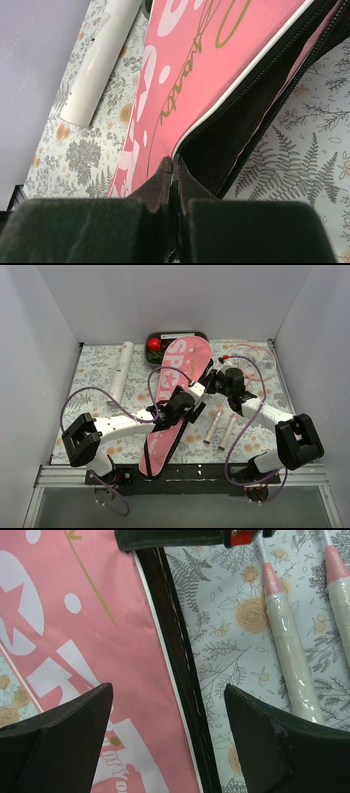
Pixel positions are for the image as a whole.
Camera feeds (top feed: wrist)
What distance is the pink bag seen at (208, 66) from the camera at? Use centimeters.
13.7 centimeters.

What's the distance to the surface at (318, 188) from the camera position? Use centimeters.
21.5 centimeters.

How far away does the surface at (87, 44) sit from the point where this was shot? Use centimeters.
61.6 centimeters.

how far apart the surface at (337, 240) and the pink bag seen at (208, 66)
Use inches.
8.0 inches.

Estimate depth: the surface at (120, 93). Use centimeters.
46.0 centimeters.

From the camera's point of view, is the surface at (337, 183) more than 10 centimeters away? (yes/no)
Yes.

